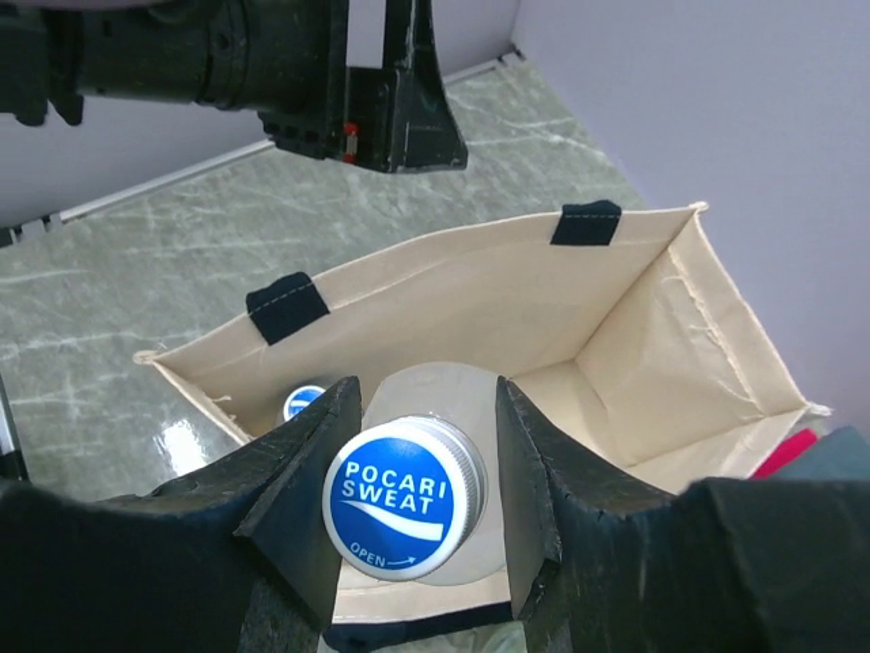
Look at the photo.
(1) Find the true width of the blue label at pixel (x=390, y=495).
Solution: Roughly 23 mm.
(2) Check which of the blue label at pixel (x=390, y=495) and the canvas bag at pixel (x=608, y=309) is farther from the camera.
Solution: The canvas bag.
